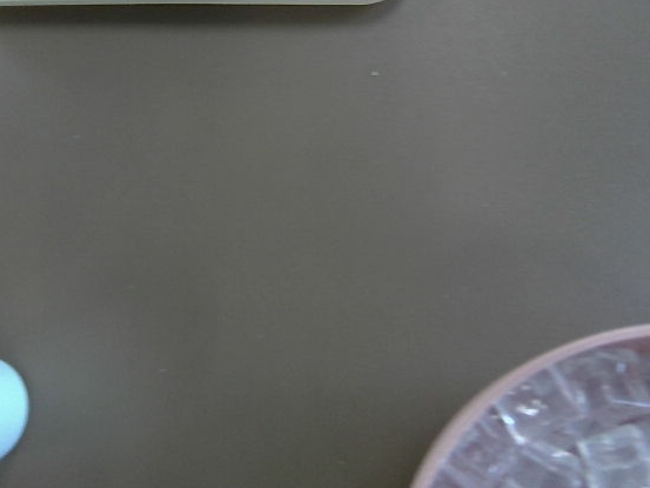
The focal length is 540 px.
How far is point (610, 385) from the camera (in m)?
0.205
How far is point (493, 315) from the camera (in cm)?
28.2
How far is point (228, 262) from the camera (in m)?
0.300
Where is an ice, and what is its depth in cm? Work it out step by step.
Position in the image: (538, 407)
Endpoints: (507, 428), (566, 389)
Size in the image = √((566 − 507)² + (428 − 389)²) = 71 px
Physical size ≈ 2.7 cm
Distance from the camera = focal length × physical size / size in the image = 540 × 2.7 / 71 = 20.5 cm
